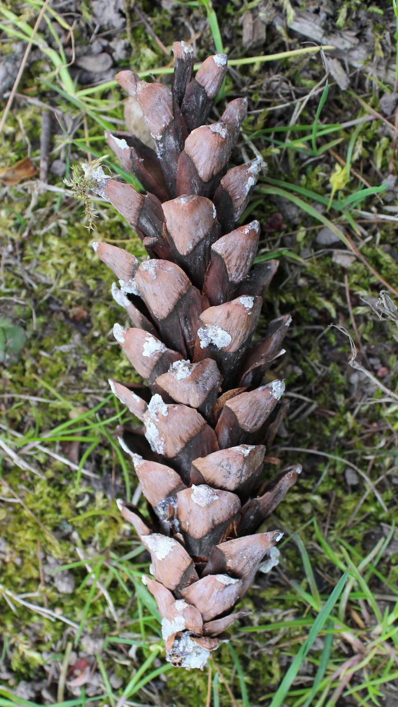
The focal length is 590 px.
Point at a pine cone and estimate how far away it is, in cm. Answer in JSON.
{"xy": [197, 355], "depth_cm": 12.7}
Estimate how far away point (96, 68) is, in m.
0.172
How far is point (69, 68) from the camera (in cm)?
17.2
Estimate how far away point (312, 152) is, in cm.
16.4
